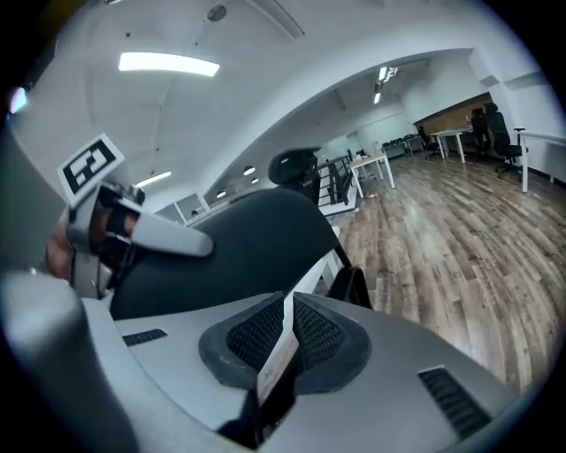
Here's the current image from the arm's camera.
In this image, the depth of the surface at 384,305 is roughly 0.72 m.
The depth at the surface at 336,214 is 2.54 m.
The depth of the surface at 173,205 exceeds that of the surface at 383,200 by 1.60 m.
The Euclidean distance from the surface at 384,305 to the surface at 309,287 measures 0.89 m.
The camera sees the surface at 172,144 at a depth of 2.70 m.
The camera sees the surface at 204,164 at a depth of 3.70 m.
In the real scene, the surface at 336,214 and the surface at 383,200 are separated by 0.92 m, point to point.
